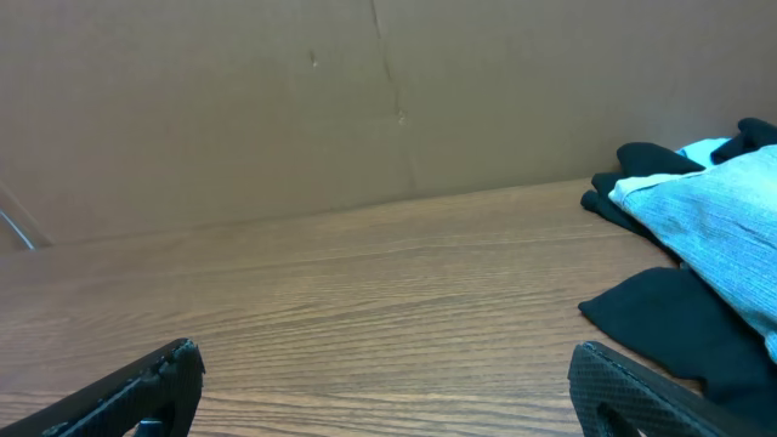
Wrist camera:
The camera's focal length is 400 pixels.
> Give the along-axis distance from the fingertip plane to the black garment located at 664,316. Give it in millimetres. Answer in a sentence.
Depth-wise, along the approach, the black garment located at 664,316 lies in front of the fingers by 176 millimetres.
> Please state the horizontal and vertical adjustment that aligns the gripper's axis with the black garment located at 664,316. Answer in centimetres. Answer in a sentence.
To line the gripper up with the black garment located at 664,316 in its own frame, it should move 21.8 centimetres right and 12.7 centimetres down.
